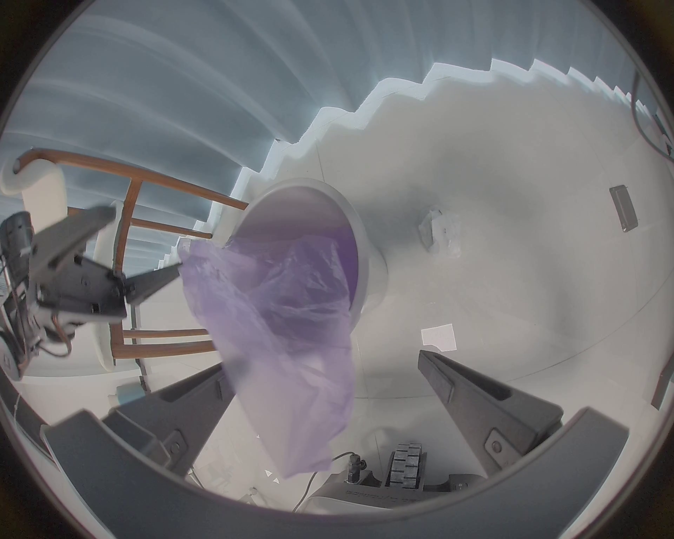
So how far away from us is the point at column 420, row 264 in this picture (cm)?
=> 35.6 cm
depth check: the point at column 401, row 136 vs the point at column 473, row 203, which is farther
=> the point at column 401, row 136
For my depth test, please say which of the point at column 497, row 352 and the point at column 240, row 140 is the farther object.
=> the point at column 240, row 140
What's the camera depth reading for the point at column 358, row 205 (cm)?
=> 43.0 cm
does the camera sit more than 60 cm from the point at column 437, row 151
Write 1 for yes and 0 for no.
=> 0
